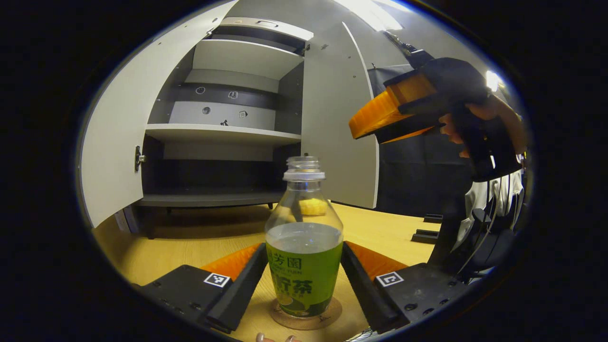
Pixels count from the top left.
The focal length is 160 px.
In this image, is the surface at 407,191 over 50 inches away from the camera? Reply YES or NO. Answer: NO.
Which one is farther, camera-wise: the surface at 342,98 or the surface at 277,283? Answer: The surface at 342,98.
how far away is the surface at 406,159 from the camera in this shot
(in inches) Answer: 33.4 inches.
